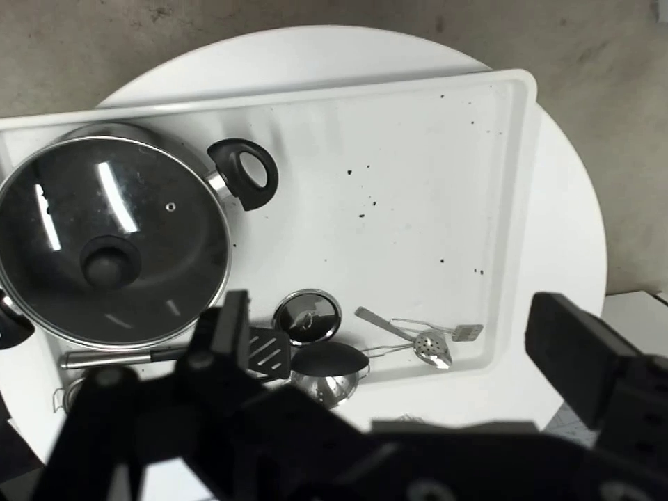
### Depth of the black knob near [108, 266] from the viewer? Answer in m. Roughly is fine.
Approx. 0.53 meters.

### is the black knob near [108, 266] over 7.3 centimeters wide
Nope.

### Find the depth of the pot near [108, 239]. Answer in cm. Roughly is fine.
Approx. 54 centimeters.

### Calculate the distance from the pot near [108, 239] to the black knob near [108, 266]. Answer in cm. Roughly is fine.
Approx. 3 centimeters.

